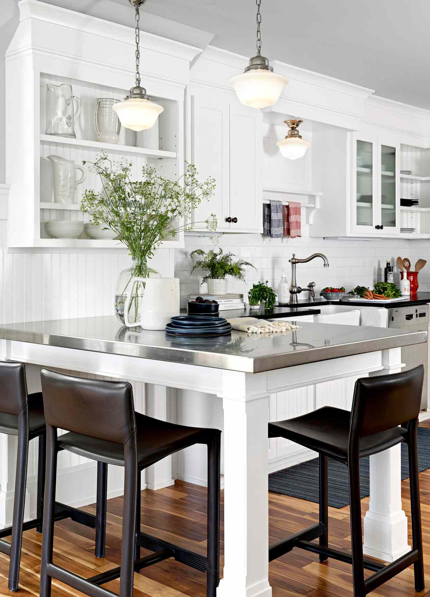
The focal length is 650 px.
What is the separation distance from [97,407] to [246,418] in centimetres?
48

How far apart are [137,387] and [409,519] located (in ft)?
5.22

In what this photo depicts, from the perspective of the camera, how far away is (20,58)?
3.09m

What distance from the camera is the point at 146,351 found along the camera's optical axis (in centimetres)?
228

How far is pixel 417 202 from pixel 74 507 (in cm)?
452

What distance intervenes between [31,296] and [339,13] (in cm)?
230

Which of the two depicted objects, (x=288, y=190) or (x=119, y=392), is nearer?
(x=119, y=392)

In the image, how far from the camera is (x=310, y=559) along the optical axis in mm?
2830

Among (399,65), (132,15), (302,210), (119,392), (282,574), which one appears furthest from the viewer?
(302,210)

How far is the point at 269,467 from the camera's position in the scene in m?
3.95

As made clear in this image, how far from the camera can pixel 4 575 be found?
8.81ft

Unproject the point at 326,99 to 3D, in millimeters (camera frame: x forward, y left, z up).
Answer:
(4996, -860, 1530)

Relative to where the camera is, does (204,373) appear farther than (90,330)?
No

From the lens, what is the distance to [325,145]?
17.9 feet

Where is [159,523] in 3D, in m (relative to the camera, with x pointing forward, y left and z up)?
(3.23, 0.28, -1.12)

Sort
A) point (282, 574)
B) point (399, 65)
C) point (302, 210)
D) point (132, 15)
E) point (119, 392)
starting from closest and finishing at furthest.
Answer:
point (119, 392) < point (282, 574) < point (132, 15) < point (399, 65) < point (302, 210)

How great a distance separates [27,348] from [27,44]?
142cm

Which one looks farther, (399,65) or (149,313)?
(399,65)

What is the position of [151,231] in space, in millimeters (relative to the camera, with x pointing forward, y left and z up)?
(2924, 285, 302)

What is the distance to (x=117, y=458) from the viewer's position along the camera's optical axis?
2.12m

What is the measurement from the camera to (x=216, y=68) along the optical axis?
4266mm

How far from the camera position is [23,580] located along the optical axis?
2654 mm

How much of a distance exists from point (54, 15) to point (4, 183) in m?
0.83
